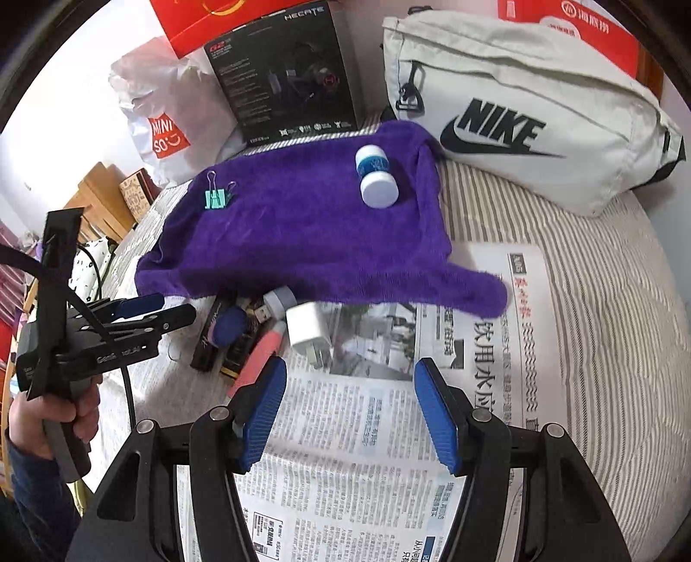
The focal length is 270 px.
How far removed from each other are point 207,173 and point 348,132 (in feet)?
0.767

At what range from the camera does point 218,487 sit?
0.148ft

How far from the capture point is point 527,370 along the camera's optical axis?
15.3cm

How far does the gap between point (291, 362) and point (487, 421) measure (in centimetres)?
15.6

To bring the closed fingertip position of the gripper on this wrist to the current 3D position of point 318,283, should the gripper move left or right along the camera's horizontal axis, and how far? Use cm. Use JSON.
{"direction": "left", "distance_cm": 2.6}

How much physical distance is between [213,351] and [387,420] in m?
0.156

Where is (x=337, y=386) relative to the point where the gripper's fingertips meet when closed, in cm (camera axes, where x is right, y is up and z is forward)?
(-1.1, -2.9, 5.2)

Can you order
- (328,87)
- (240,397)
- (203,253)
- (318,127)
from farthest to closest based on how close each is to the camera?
1. (318,127)
2. (328,87)
3. (203,253)
4. (240,397)

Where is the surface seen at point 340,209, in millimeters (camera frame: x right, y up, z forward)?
(-11, 87, 266)

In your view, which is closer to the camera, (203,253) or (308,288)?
(308,288)

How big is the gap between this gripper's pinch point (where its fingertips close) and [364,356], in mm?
61

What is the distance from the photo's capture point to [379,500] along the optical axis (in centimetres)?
13.0

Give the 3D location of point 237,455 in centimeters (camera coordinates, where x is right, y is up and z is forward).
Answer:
(-3.3, -4.6, 6.1)

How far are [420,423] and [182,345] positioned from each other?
229 millimetres

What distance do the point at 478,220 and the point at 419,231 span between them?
2.57 inches

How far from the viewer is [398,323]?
197mm

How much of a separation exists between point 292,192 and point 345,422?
0.849ft

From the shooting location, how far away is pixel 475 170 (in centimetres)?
27.2

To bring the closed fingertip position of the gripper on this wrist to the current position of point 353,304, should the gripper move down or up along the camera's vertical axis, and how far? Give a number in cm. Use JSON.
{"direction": "up", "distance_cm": 2.9}

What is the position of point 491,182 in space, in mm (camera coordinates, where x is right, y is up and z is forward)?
(162, 129, 257)

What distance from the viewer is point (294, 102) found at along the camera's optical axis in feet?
1.090

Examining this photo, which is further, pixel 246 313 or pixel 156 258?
pixel 156 258

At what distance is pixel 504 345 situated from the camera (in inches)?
6.58

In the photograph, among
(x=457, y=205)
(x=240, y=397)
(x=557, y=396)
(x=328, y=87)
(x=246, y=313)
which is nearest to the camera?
(x=240, y=397)

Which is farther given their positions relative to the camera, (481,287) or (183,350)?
(183,350)

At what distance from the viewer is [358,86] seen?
0.346 meters

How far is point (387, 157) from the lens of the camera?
286mm
